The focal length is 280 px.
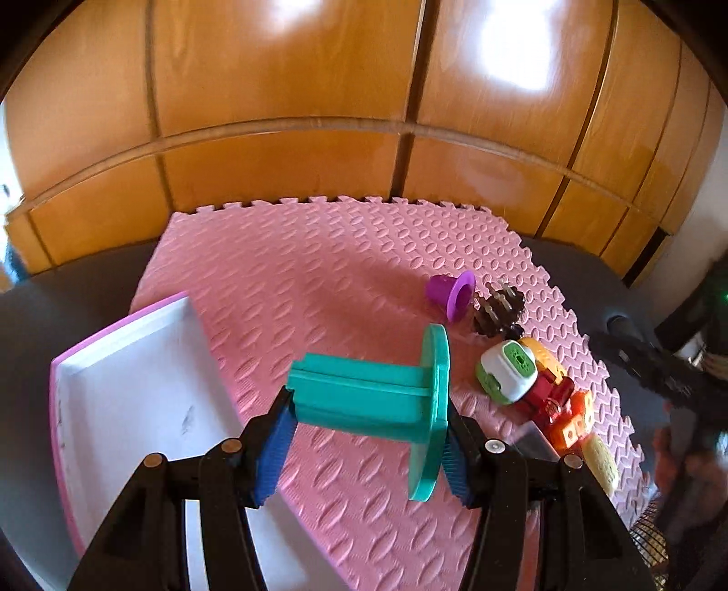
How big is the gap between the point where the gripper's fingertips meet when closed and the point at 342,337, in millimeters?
132

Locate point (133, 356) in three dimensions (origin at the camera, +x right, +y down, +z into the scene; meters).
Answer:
(-0.222, 0.037, 0.202)

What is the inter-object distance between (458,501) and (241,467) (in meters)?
0.185

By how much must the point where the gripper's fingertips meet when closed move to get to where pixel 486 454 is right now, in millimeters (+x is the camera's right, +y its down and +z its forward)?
(36, 5, -62)

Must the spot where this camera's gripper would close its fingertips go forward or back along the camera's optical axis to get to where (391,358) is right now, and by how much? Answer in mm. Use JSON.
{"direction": "forward", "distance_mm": 121}

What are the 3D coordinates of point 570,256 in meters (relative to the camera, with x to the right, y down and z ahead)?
(0.467, -0.138, 0.489)

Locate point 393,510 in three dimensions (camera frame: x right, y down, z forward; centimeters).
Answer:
(2.3, 14.1, 16.8)

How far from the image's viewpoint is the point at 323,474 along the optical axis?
0.592ft

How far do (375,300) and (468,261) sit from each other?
161mm

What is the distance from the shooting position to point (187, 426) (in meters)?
0.178

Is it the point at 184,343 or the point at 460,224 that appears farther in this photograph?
the point at 460,224

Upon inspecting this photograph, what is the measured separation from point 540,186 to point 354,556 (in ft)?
2.172

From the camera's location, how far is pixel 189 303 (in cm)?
23.0

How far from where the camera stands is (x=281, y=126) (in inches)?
12.35

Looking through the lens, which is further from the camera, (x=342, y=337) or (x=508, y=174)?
(x=508, y=174)

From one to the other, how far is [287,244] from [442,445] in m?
0.307

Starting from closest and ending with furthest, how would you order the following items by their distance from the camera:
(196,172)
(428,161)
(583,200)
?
(196,172)
(428,161)
(583,200)

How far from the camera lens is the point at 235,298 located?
0.270 metres

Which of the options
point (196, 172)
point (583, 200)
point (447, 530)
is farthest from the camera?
point (583, 200)

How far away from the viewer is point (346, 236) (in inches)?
14.02

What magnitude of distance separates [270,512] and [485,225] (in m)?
0.498

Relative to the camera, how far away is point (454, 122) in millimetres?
345

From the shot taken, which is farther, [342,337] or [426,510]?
[342,337]

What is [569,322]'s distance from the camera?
32.2 centimetres

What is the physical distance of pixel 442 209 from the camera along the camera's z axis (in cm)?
44.6

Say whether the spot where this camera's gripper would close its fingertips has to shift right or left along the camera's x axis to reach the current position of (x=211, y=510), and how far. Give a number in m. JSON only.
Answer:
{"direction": "left", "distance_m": 0.034}

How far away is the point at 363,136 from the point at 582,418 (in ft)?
1.491
